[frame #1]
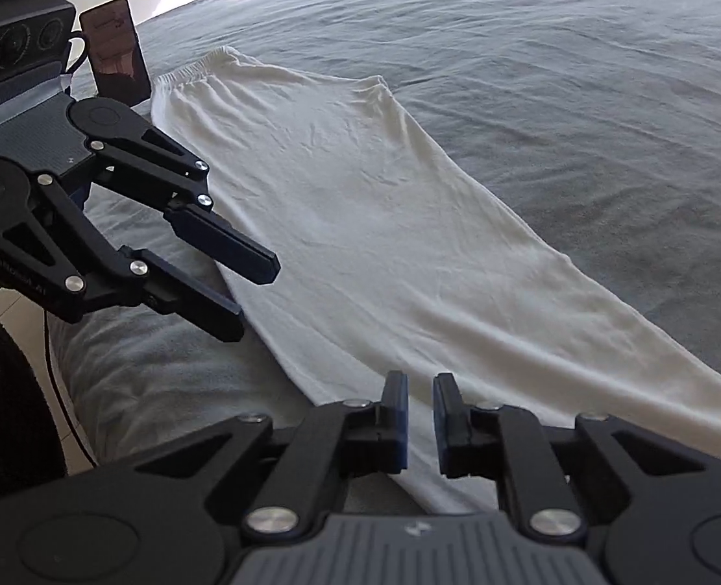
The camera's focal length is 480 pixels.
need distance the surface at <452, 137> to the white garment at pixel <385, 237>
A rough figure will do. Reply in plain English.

About 11 cm apart.

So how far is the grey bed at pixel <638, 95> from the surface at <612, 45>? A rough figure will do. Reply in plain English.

I'd say 12 cm.

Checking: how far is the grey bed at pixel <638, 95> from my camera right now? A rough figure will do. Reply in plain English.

It's roughly 32 cm from the lens.

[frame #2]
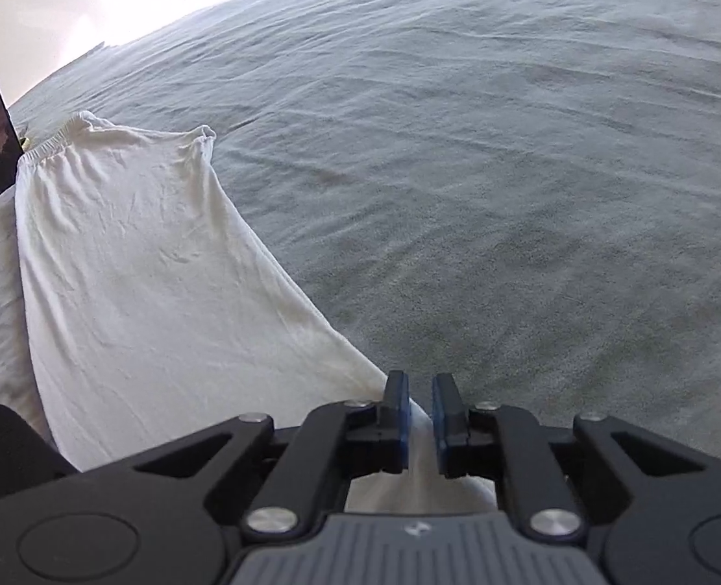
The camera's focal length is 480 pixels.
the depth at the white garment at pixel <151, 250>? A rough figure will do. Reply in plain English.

About 28 cm.

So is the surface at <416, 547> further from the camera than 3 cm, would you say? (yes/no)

yes

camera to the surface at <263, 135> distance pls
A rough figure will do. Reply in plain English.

35 cm from the camera.

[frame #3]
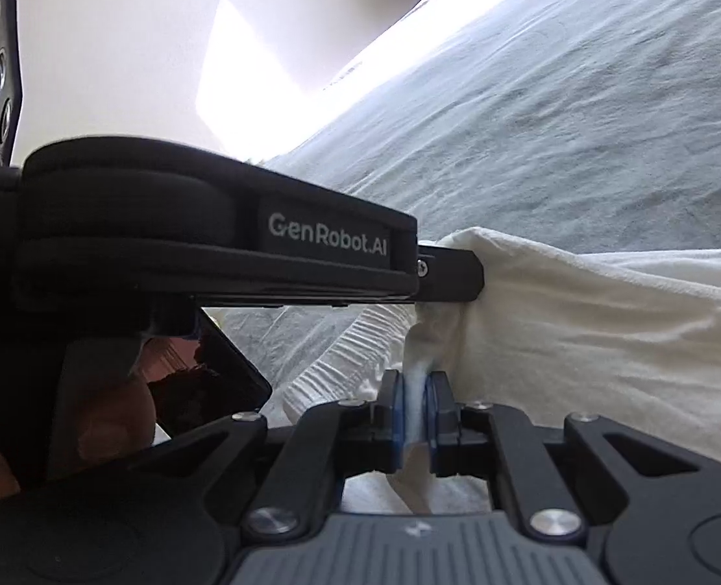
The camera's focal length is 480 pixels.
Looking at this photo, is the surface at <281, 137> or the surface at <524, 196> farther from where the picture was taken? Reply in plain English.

The surface at <281, 137> is the more distant one.

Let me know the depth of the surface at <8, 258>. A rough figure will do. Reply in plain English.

Depth: 6 cm.

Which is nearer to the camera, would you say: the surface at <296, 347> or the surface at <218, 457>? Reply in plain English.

The surface at <218, 457>, I think.

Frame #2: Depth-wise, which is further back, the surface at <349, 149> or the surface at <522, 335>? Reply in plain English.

I think the surface at <349, 149>.

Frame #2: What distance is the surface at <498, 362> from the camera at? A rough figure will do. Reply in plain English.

17 cm or so.

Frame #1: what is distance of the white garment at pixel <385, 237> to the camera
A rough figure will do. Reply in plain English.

Roughly 26 cm from the viewpoint.

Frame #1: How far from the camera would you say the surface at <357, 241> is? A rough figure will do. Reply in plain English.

Looks like 27 cm.

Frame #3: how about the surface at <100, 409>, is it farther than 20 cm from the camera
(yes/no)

no

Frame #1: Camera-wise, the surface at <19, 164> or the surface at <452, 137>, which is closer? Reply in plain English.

The surface at <19, 164> is closer.

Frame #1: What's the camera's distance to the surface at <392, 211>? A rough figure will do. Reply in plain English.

Approximately 28 cm.

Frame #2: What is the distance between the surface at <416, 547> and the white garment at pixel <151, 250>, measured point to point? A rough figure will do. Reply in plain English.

Around 27 cm.

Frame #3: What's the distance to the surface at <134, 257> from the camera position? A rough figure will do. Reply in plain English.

I'd estimate 6 cm.

